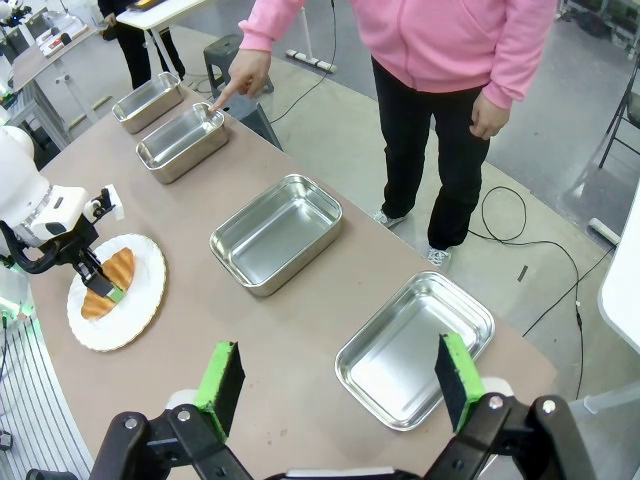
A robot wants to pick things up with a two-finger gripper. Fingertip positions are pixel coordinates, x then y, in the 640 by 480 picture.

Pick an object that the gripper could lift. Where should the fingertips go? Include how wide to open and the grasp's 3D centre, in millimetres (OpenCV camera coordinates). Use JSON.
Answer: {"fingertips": [[316, 218], [351, 204]], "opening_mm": 59, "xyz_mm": [21, -55, 553]}

